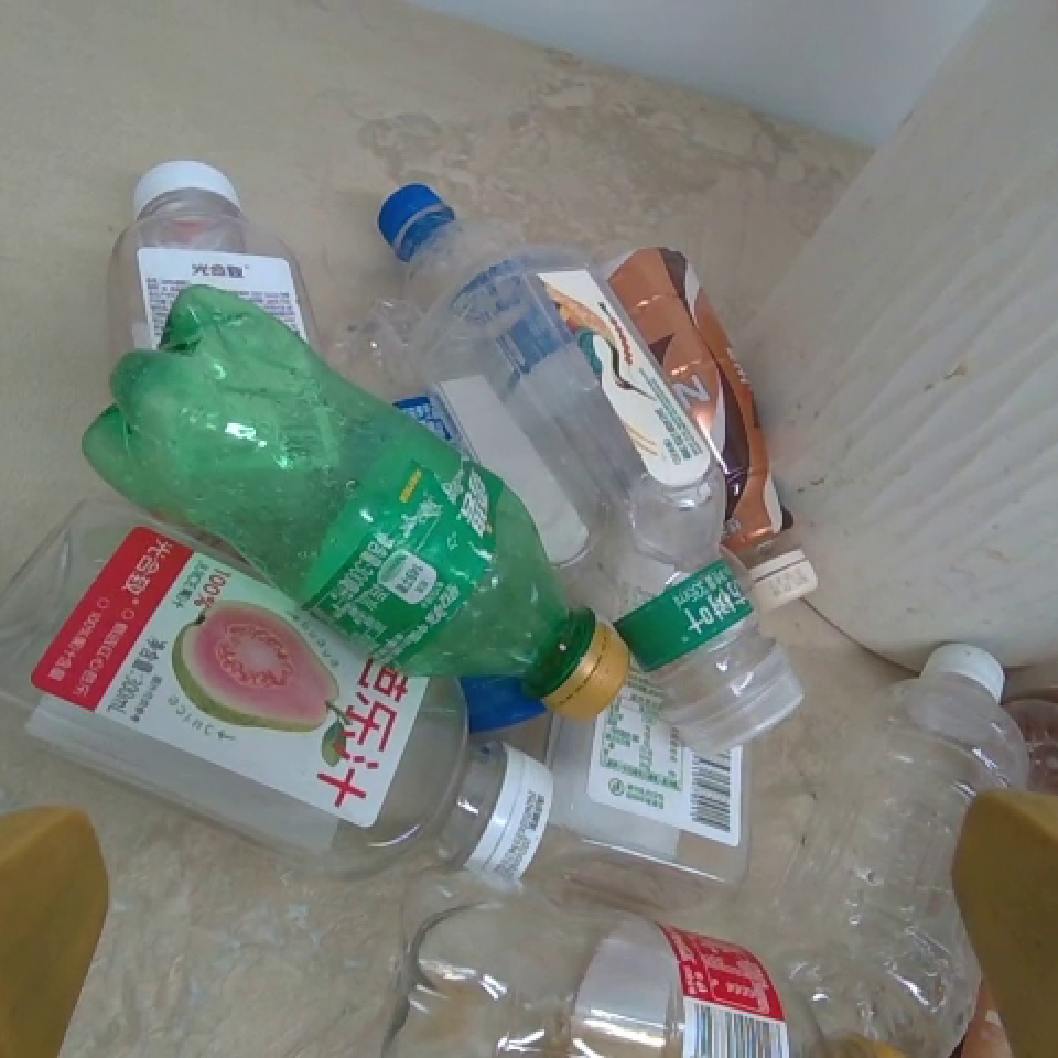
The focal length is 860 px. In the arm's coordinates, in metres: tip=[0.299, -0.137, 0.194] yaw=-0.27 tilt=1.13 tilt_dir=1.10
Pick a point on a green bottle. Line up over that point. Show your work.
Green bottle: at (344, 530)
Where the gripper would land: (252, 1016)
Offset right in the picture ≈ -0.010 m, ignoring height (the point only appears right of the landing spot because of the viewpoint)
Offset up in the picture ≈ 0.096 m
Picture right, in the arm's axes = (cos(yaw), sin(yaw)) = (cos(-0.27), sin(-0.27)) = (0.964, -0.267)
Picture up, in the arm's axes = (-sin(yaw), cos(yaw)) = (0.267, 0.964)
Move = offset right × picture right + offset up × picture up = -0.010 × (0.964, -0.267) + 0.096 × (0.267, 0.964) = (0.016, 0.095) m
Target = tip + move = (0.299, -0.137) + (0.016, 0.095) = (0.315, -0.042) m
Length of the move = √(0.016² + 0.095²) = 0.096 m
Already lined up (within 0.02 m)? 0.096 ≥ 0.02, so no
